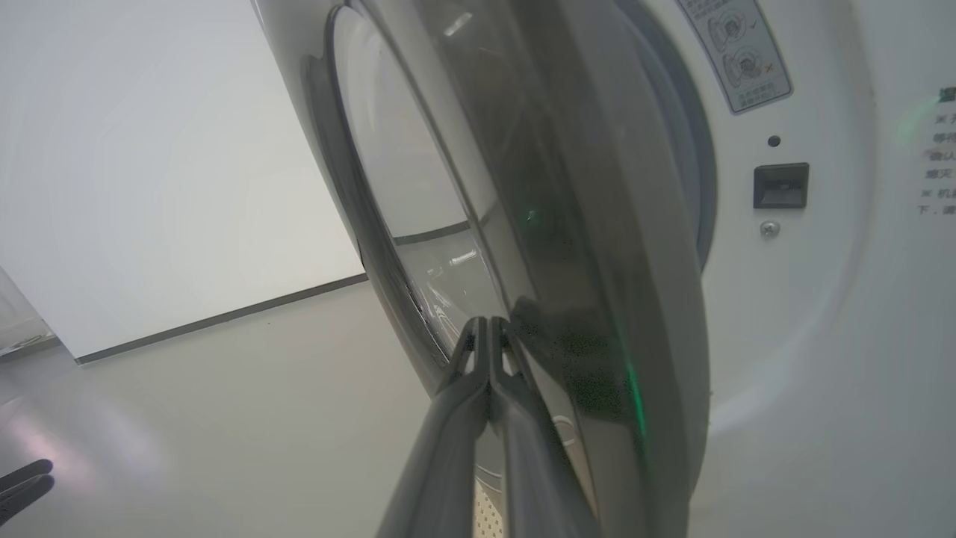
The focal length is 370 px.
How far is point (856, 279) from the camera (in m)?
0.168
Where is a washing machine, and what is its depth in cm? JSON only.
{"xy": [821, 300], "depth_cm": 18.6}
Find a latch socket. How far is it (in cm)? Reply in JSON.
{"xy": [780, 185], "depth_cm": 17.9}
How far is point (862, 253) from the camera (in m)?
0.162
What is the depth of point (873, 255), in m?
0.158
